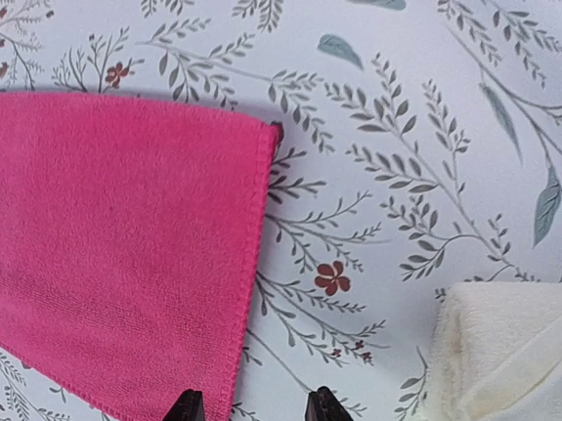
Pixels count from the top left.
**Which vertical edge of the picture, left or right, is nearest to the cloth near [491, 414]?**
right

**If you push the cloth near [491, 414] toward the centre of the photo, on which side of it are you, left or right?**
right

